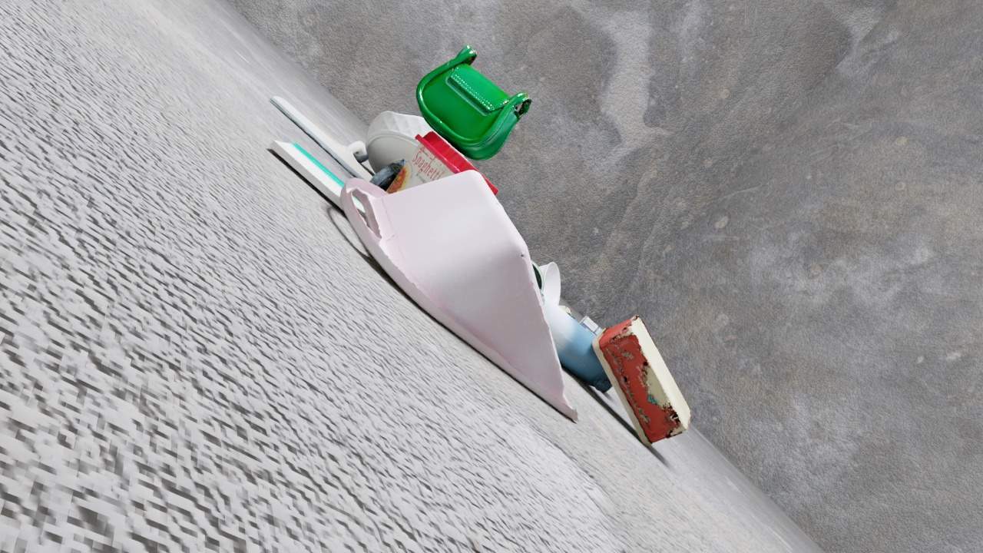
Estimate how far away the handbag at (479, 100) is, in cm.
94.3
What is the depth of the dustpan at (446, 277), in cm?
70.0
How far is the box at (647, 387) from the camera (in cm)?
99.7
